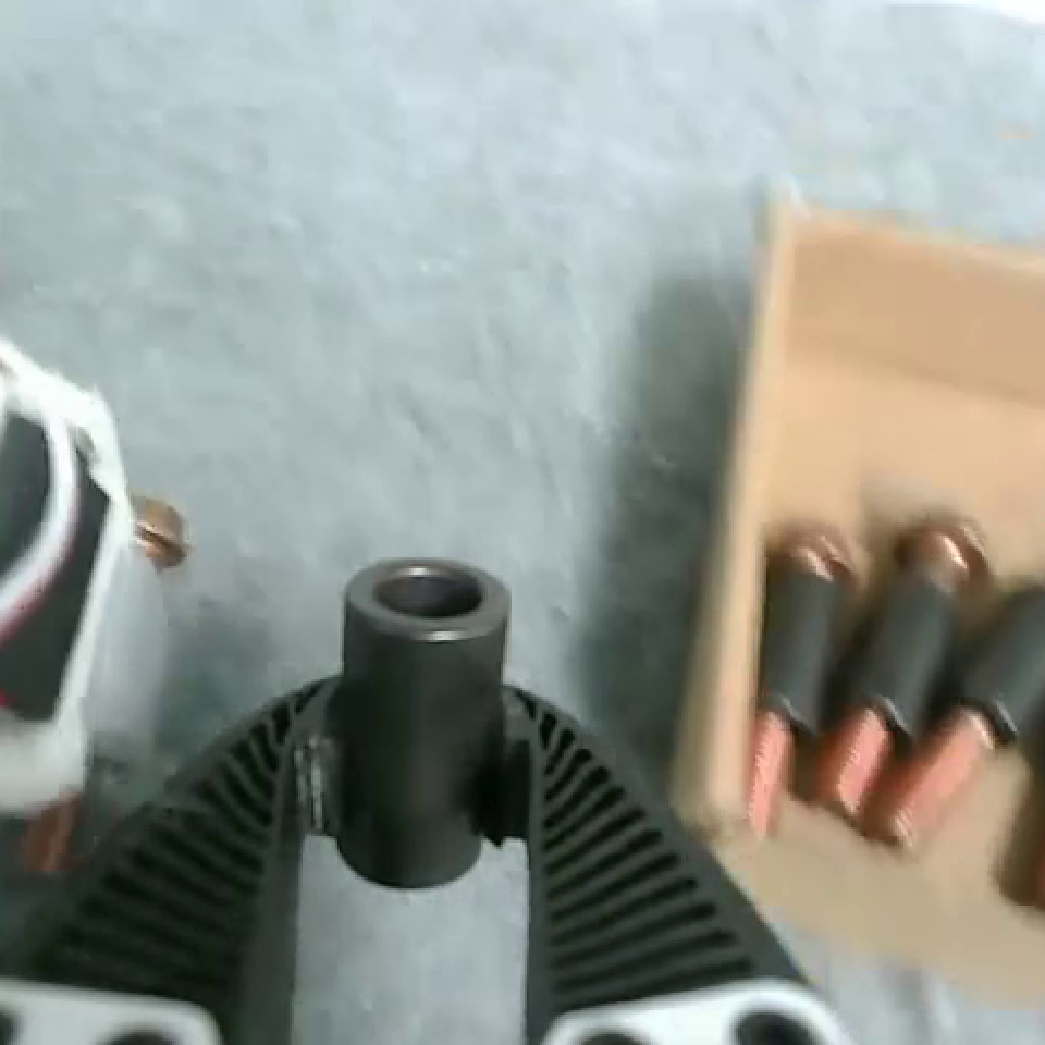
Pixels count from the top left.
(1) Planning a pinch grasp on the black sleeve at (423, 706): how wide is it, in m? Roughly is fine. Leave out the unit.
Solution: 0.02
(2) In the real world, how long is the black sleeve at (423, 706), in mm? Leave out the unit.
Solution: 39
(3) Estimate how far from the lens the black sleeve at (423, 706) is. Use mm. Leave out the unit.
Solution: 106
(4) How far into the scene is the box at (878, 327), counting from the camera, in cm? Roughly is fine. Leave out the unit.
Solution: 25
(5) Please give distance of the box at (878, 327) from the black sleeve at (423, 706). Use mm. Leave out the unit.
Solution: 190
